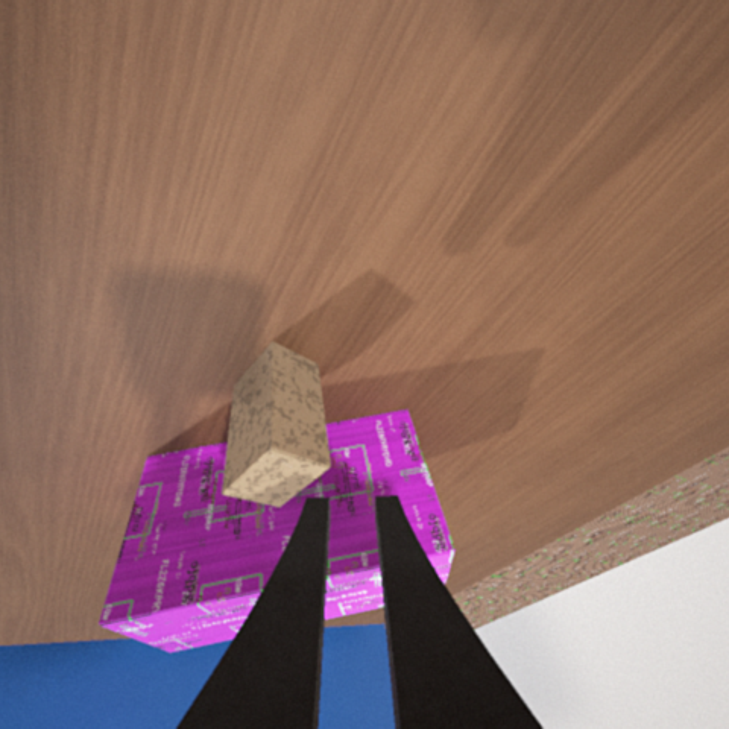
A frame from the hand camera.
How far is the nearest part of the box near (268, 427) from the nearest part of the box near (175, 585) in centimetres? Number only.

2.3

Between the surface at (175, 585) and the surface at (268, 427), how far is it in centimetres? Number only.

8.5

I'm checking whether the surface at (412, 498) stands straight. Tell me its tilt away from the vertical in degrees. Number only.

0

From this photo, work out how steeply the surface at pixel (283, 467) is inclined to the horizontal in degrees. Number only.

0

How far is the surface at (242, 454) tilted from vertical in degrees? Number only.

0

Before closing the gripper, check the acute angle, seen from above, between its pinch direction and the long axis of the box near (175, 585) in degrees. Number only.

5

